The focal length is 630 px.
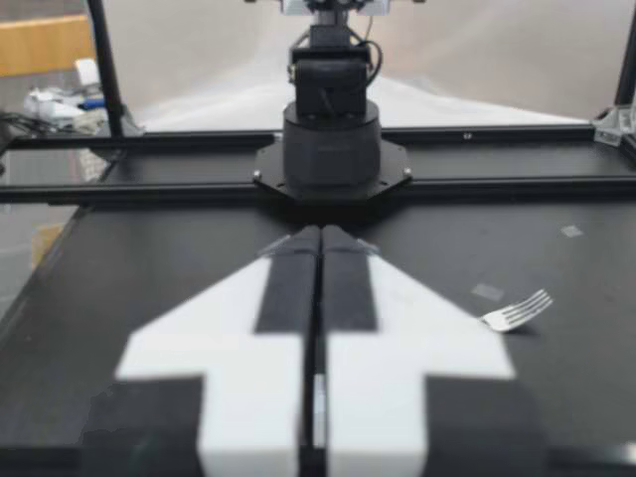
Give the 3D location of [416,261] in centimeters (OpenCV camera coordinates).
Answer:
(10.8, 1.5, 67.1)

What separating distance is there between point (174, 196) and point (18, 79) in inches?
139.37

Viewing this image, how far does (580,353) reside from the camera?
54.3 cm

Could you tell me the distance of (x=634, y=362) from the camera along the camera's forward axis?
0.532 meters

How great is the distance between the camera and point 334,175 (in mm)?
766

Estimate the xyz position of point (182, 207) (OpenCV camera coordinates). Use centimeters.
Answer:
(-16.5, -5.1, 78.9)

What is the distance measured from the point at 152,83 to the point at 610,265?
0.706m

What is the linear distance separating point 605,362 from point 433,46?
72.2 cm

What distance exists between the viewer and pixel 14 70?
148.71 inches

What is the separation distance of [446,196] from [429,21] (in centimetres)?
42.7

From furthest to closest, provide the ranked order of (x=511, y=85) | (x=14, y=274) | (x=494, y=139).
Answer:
(x=511, y=85), (x=494, y=139), (x=14, y=274)

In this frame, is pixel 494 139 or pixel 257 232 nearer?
pixel 257 232

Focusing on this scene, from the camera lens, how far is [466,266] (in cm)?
66.2

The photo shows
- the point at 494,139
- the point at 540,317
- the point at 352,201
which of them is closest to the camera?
the point at 540,317

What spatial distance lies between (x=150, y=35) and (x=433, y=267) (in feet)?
1.883

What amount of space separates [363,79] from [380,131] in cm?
8.0

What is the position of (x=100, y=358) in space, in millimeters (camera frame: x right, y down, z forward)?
(-186, 96, 549)

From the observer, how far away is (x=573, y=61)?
1023mm

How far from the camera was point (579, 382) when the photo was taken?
0.513 m

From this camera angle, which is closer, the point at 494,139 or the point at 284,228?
the point at 284,228

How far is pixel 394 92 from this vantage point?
3.787 ft

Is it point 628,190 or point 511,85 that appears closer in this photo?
point 628,190

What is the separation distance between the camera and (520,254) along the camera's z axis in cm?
67.9
